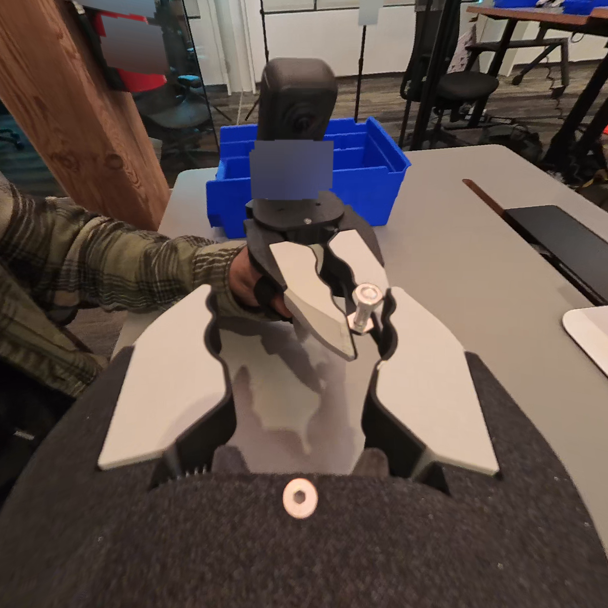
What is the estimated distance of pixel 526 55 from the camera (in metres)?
4.107

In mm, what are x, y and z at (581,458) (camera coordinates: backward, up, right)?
(-237, -131, 235)

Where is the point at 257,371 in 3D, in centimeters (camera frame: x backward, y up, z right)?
(-29.7, -7.3, -5.1)

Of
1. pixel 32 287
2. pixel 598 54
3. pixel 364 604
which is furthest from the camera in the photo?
pixel 598 54

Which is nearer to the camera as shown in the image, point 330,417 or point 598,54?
point 330,417

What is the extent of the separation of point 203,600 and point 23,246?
375mm

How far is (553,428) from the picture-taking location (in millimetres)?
253

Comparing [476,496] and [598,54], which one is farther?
[598,54]

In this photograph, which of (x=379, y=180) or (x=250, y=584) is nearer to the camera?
(x=250, y=584)

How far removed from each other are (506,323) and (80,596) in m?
0.399

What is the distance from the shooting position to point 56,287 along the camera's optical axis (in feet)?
1.029

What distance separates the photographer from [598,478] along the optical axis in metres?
0.227

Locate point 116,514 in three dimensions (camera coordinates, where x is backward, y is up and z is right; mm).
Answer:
(-49, -38, -34)

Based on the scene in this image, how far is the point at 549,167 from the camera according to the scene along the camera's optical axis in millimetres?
2071

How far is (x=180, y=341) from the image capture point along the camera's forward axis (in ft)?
0.290

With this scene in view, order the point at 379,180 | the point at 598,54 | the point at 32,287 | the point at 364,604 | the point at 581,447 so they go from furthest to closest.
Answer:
the point at 598,54, the point at 379,180, the point at 32,287, the point at 581,447, the point at 364,604

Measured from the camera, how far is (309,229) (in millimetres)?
204

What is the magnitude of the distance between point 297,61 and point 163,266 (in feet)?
0.719

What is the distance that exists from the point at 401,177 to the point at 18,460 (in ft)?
1.688

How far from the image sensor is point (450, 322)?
334 mm

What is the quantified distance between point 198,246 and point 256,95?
4.592 metres

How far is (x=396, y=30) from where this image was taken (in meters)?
3.933

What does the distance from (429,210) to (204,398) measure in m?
0.527
